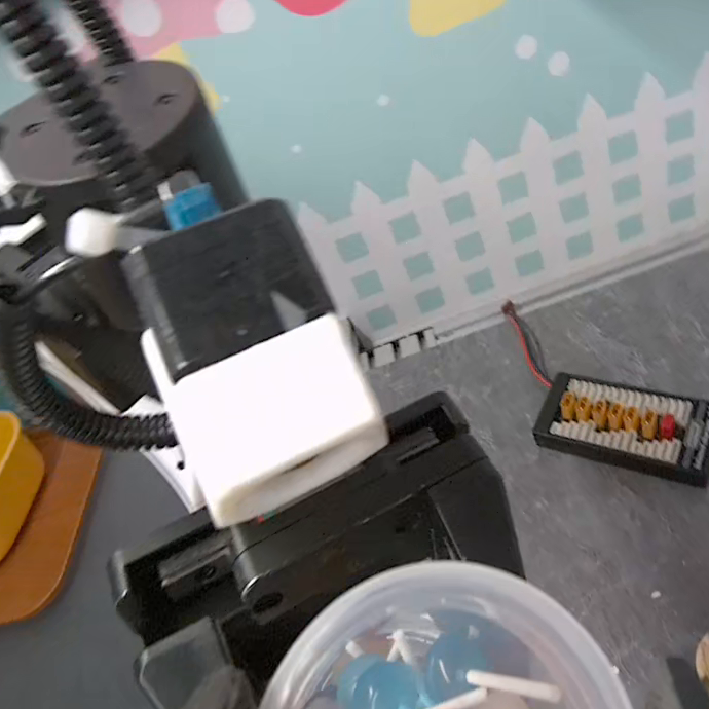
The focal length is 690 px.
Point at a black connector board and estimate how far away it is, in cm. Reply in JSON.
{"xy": [654, 433], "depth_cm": 51.8}
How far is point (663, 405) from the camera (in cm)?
52.8
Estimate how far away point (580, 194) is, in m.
0.650
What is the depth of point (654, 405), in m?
0.531
